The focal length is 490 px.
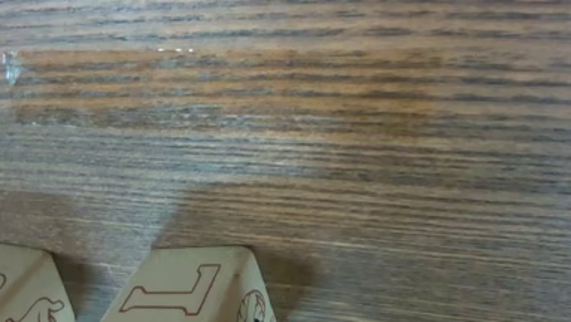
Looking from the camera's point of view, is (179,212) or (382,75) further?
(179,212)

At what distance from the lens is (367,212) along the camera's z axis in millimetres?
103

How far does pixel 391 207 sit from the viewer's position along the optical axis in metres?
0.102

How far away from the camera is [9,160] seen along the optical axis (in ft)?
0.383

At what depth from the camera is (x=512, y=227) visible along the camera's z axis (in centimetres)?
9.8

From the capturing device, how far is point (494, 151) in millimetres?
91

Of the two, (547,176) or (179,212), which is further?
(179,212)

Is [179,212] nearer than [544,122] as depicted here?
No

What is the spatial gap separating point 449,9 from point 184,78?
0.050 m

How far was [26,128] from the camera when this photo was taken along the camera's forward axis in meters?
0.111

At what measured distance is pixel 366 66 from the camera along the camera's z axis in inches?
3.46

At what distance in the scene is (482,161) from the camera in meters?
0.093

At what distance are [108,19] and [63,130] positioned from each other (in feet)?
0.100

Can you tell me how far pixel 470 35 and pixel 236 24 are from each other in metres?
0.040

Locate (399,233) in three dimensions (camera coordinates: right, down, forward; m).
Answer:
(0.024, 0.015, 0.104)

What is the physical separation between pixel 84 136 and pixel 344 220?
0.062 metres

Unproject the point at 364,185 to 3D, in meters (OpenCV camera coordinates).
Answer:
(0.016, 0.005, 0.100)

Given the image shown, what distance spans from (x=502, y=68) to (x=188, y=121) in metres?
0.060

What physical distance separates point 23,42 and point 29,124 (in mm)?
20

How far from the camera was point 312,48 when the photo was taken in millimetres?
88

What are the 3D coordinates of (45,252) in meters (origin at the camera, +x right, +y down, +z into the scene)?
(-0.067, 0.026, 0.131)
